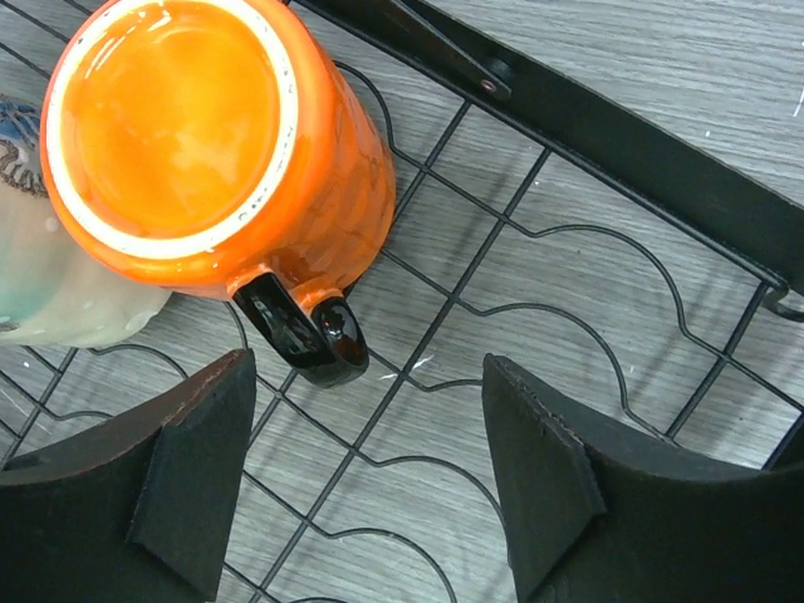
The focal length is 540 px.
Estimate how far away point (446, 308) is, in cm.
21.8
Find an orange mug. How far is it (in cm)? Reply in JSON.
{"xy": [217, 168], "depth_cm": 13.3}
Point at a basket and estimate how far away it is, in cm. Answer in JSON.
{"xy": [592, 256], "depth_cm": 21.9}
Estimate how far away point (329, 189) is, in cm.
14.1
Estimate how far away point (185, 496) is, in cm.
9.8
